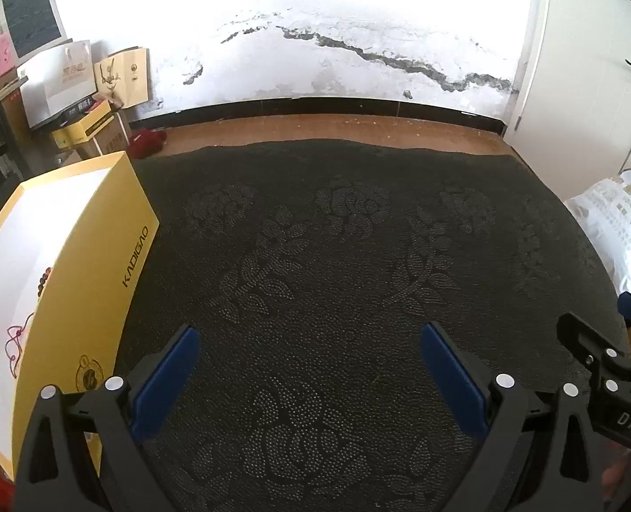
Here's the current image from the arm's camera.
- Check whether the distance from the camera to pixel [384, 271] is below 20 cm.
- No.
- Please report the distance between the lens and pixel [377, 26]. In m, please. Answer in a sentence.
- Pixel [377, 26] appears at a camera distance of 0.994 m.
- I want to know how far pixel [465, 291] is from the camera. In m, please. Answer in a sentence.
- The distance between the lens and pixel [465, 291] is 0.245 m.
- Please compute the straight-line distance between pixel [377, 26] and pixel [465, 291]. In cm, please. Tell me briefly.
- Straight-line distance, pixel [377, 26] to pixel [465, 291]: 143.1 cm.
